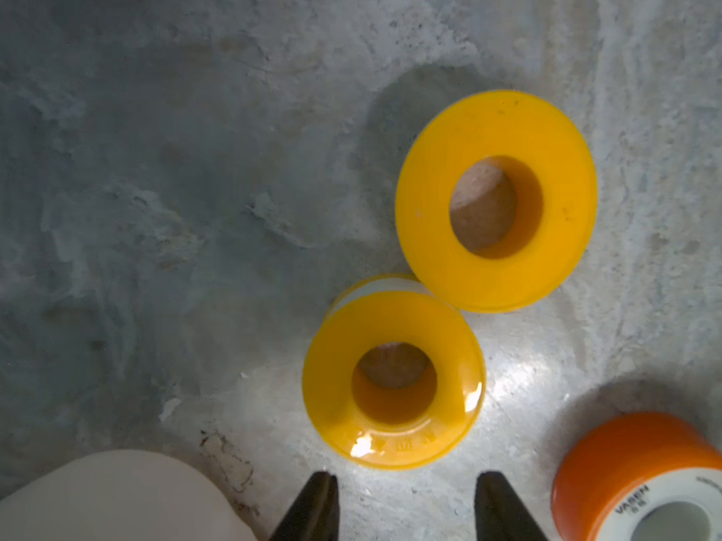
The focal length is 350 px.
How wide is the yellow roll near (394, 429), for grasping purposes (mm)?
59

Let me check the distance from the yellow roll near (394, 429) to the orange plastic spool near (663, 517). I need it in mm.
110

